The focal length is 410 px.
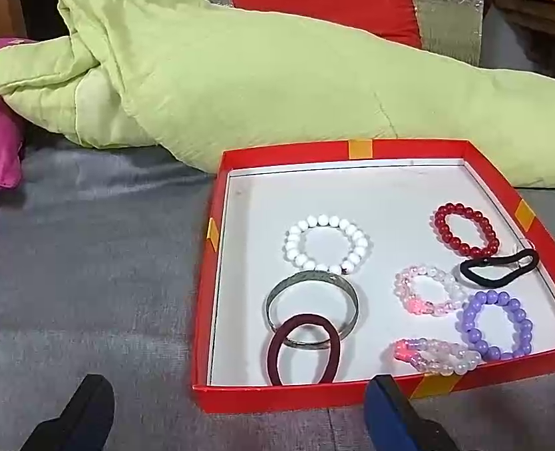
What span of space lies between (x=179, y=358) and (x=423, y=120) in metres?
0.335

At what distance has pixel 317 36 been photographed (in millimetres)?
399

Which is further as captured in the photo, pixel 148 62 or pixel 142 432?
pixel 148 62

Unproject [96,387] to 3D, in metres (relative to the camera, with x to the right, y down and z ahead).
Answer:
(-0.048, 0.042, 0.095)

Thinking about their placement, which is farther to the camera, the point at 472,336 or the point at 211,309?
the point at 211,309

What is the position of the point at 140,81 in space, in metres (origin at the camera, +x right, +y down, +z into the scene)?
(-0.130, -0.143, 0.367)

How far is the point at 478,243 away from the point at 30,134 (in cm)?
52.7

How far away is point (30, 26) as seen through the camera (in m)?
0.709

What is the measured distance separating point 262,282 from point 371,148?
19.9 centimetres

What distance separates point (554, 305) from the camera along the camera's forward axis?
251 mm

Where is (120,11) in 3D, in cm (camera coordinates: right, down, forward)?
(-17.5, -25.7, 40.8)

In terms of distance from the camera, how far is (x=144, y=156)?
450 mm

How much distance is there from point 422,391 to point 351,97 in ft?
0.951

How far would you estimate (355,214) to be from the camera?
351 millimetres

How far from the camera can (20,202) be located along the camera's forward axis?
0.440 metres

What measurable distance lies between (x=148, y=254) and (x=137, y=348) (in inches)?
4.06

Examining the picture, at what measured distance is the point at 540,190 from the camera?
419mm

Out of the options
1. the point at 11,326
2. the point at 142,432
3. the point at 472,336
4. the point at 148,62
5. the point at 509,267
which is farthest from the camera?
the point at 148,62

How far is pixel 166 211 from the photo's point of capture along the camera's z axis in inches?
15.38

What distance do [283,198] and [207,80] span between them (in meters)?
0.135

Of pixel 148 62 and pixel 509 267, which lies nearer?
pixel 509 267

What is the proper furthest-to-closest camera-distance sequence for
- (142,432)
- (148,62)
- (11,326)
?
1. (148,62)
2. (11,326)
3. (142,432)

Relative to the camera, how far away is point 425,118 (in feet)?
1.329
